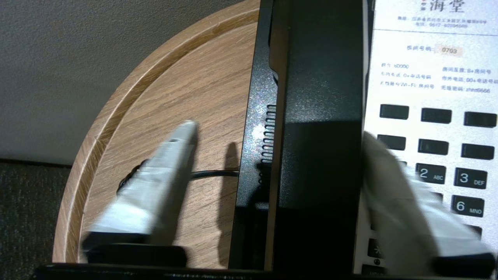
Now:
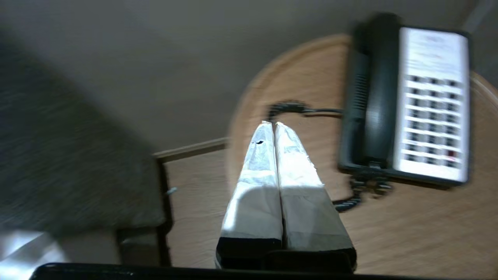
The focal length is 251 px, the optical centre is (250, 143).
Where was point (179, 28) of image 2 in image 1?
out of view
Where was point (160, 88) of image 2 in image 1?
[33, 110]
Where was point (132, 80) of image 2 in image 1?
out of view
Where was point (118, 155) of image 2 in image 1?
[13, 205]
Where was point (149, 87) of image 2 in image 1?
[14, 114]
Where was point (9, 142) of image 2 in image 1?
out of view
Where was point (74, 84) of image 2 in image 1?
out of view
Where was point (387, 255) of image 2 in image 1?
out of view
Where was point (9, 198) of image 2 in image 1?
out of view
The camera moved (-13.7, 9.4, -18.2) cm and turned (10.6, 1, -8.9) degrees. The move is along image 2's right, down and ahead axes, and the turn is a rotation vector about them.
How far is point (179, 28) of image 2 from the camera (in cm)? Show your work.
In image 1: out of view, so can't triangulate
Estimated depth ≈ 43.1 cm
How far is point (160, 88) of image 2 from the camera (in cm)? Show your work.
In image 1: (33, 110)
Lens distortion: small
Corrected for the turn = (33, 110) rotated by (-10.6, -1, 8.9) degrees = (34, 123)
Disparity in x = 34 − 160 = -126 px
Pixels from centre = 34 − 250 = -216 px
Depth = (focal length × move right − pixels from centre × move ahead) / disparity = (251 × (-13.7) − (-216) × (-18.2)) / (-126) = (-3438.7 − 3931.2) / (-126) = -7369.9 / (-126) = 58.5 cm
